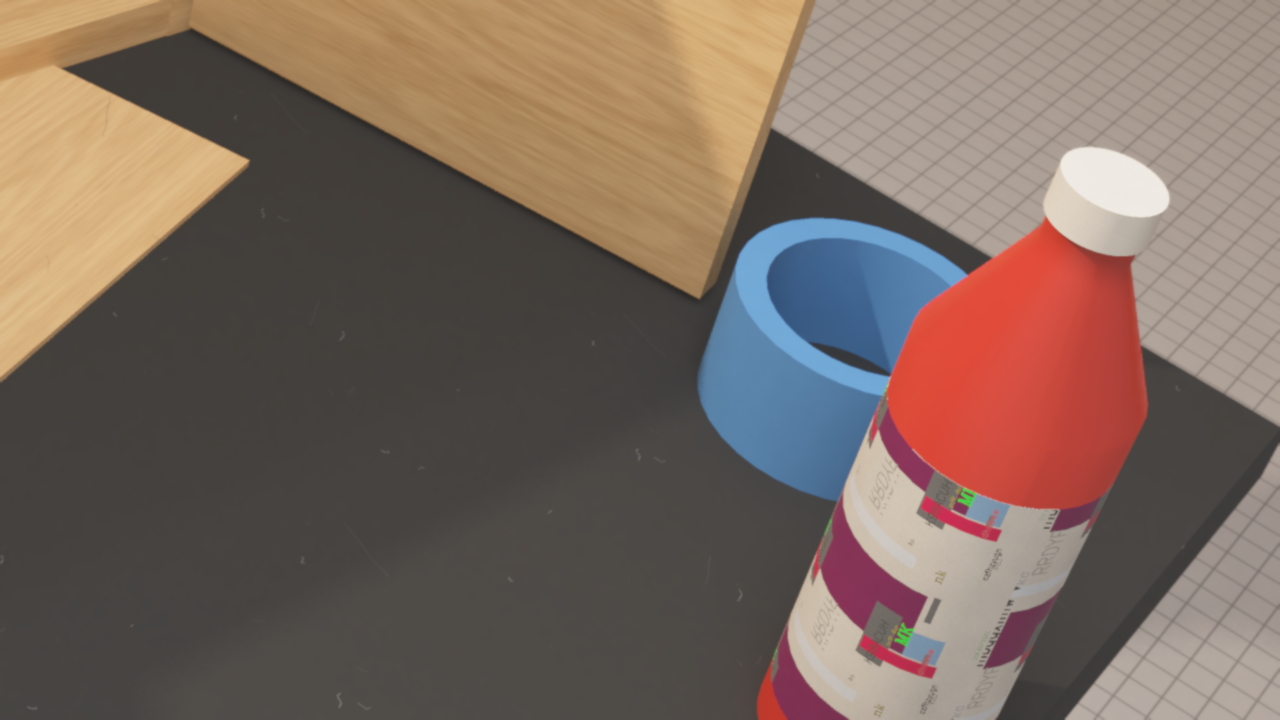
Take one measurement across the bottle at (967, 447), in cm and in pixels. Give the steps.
Real span ≈ 6.8 cm
Opposite edges: (876, 409), (1102, 505)
Span in pixels = √((1102 − 876)² + (505 − 409)²) = 246 px
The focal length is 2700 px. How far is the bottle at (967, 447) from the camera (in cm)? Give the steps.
Distance from the camera = focal length × real span / span in pixels = 2700 × 6.8 / 246 = 74.6 cm
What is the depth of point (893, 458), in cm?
74.7
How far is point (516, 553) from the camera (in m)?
0.856
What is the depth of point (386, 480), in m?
0.866
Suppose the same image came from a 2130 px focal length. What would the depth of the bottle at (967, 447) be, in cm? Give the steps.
Distance from the camera = focal length × real span / span in pixels = 2130 × 6.8 / 246 = 58.9 cm
